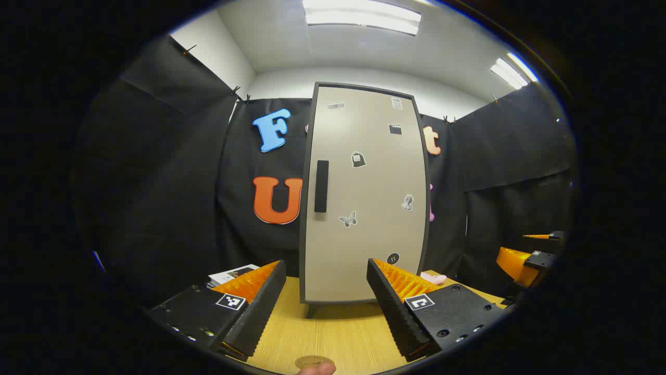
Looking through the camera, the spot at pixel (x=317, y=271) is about 404 millimeters away.
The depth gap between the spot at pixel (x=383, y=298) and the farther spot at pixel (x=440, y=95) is 984 millimeters.
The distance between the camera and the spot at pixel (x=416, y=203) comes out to 432 millimeters.
